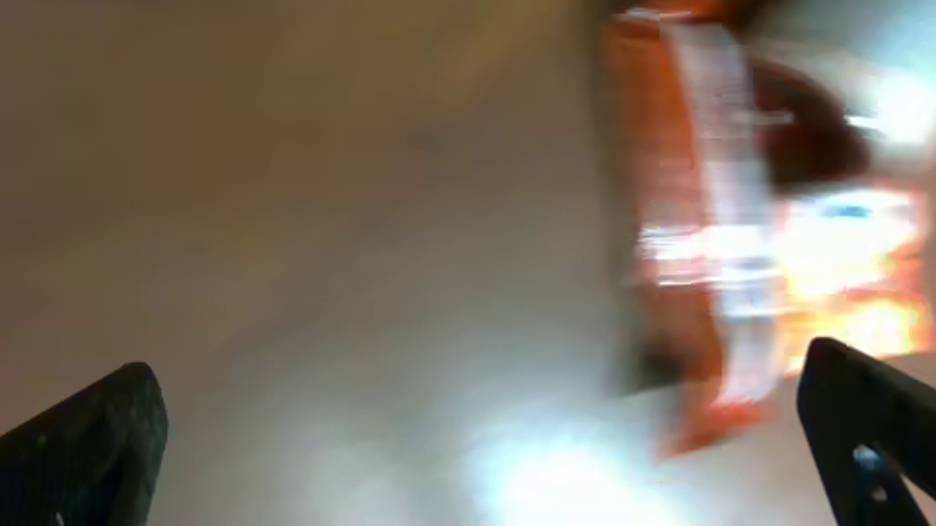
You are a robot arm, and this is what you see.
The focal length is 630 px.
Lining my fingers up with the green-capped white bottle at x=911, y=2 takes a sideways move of 14.0 centimetres right.
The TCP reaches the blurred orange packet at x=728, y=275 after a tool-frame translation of 9.3 centimetres right, 5.5 centimetres down and 11.9 centimetres forward.
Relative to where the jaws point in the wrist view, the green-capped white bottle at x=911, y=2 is 3.8 centimetres up.
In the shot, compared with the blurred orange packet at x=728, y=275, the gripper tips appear lower.
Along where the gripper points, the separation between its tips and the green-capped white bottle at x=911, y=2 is 13.3 centimetres.
